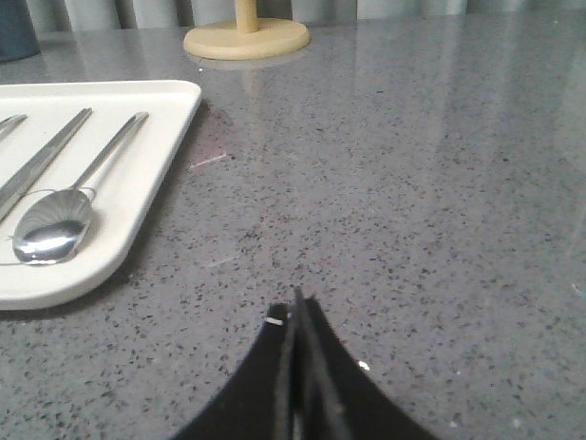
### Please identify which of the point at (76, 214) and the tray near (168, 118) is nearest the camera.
The point at (76, 214) is in front.

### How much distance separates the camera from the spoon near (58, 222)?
Close to 23.7 cm.

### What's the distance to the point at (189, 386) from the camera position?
Somewhere near 16.7 cm.

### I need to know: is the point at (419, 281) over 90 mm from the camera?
Yes

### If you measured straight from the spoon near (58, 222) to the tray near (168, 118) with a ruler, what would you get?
Roughly 15.1 cm.

